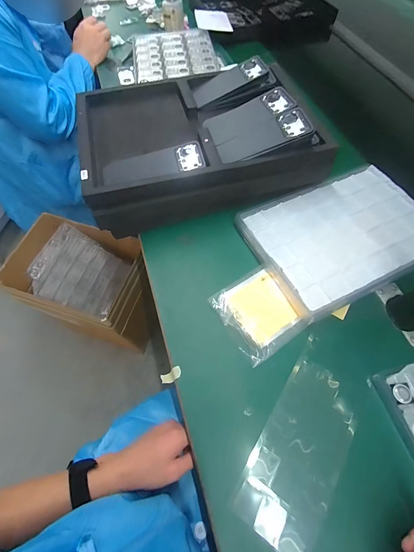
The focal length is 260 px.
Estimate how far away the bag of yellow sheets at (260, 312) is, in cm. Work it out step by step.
Edge pixels: (236, 282), (283, 346)
Physical span ≈ 12.2 cm
Span in pixels = √((283 - 236)² + (346 - 282)²) = 79 px
Depth = focal length × physical span / span in pixels = 260 × 12.2 / 79 = 40.2 cm
